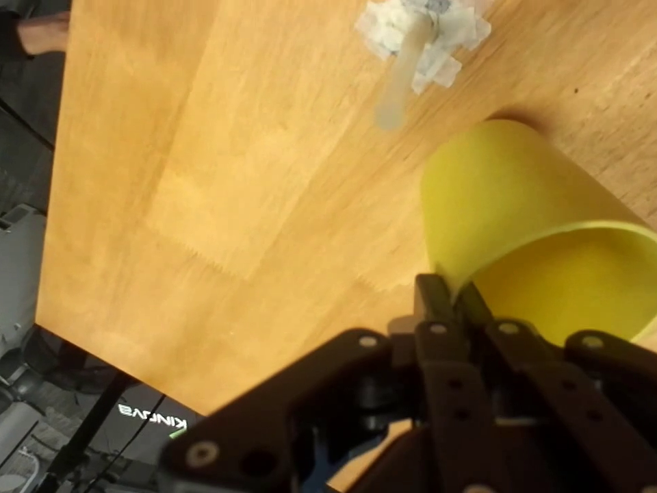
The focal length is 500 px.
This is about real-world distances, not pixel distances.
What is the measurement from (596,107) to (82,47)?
0.249m

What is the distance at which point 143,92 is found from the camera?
27.2cm

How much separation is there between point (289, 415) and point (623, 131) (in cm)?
18.8

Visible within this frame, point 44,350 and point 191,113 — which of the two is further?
point 44,350

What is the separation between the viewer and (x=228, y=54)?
0.792ft

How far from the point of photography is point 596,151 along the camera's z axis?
0.213 meters

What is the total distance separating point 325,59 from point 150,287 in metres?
0.238

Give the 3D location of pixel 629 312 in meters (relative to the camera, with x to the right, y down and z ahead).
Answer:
(0.103, 0.023, 0.168)

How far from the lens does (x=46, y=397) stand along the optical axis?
105.74 inches

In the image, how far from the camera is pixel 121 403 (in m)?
1.524

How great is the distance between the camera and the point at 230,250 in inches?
13.03

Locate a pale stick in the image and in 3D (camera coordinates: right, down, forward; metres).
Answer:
(404,75), at (0.022, -0.050, 0.147)

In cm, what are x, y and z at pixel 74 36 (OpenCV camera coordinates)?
(-12.9, -10.7, 26.3)

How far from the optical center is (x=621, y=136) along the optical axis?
206mm

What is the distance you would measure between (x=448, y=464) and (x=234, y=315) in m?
0.317

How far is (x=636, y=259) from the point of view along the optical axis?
0.544 feet

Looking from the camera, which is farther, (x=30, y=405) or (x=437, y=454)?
(x=30, y=405)

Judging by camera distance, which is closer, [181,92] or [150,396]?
[181,92]
